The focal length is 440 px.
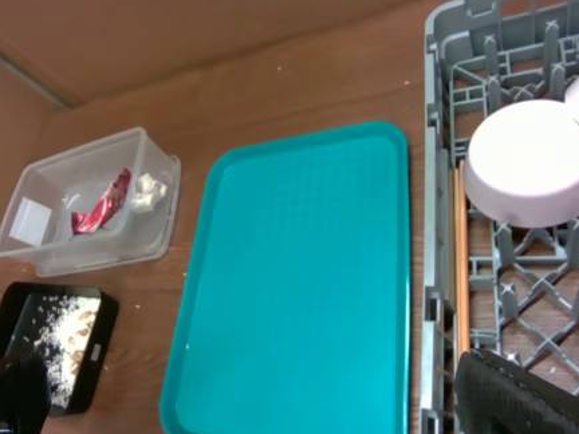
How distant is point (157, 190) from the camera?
65.7cm

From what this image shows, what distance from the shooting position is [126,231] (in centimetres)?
58.2

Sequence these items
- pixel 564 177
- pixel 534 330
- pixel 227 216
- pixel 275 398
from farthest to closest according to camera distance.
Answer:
1. pixel 227 216
2. pixel 275 398
3. pixel 534 330
4. pixel 564 177

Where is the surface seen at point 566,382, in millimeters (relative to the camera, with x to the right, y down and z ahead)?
(232, 139, 385)

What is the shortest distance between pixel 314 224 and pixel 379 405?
225mm

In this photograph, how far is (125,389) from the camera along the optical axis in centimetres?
59.0

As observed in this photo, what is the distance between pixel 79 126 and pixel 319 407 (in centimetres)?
82.5

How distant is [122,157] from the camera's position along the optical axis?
2.372 feet

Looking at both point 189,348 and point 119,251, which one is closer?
point 189,348

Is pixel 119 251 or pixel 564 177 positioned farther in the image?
pixel 119 251

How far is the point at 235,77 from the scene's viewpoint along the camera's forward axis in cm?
77.4

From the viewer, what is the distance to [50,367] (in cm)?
66.8

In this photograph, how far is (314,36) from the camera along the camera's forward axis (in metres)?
0.723

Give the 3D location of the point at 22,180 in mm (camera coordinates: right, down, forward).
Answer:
(-496, -69, 762)

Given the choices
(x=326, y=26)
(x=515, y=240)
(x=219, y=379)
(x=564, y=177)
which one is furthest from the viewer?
(x=326, y=26)

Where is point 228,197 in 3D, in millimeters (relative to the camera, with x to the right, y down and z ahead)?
(-93, -30, 653)

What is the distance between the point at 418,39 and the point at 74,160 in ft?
1.948

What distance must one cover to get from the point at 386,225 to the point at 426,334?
0.184 m

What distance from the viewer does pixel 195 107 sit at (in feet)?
2.590

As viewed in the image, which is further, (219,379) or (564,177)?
(219,379)

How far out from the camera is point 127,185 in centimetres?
66.2

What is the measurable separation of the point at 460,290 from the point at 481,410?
0.362 m

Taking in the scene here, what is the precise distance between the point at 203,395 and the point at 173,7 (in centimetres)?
61.4
